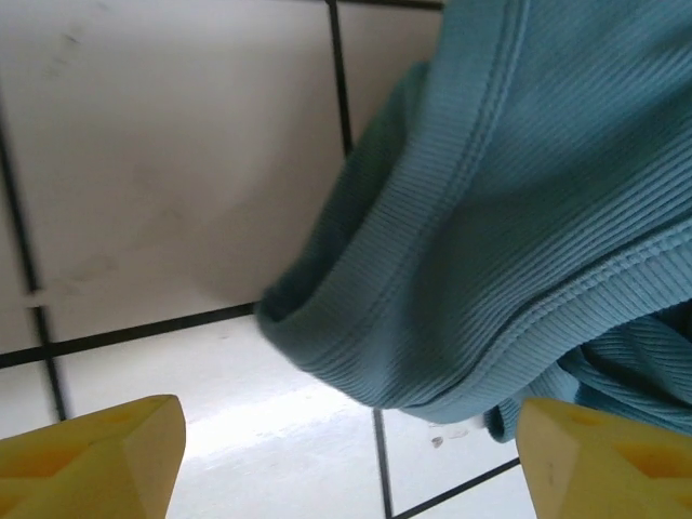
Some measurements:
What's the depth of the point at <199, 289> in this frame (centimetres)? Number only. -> 13.3
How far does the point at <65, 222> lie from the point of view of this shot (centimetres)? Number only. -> 11.7
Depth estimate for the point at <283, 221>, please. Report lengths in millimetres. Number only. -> 143
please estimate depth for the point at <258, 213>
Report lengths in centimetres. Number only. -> 13.9
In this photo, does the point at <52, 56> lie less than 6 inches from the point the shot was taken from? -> yes
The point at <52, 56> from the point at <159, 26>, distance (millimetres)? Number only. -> 29
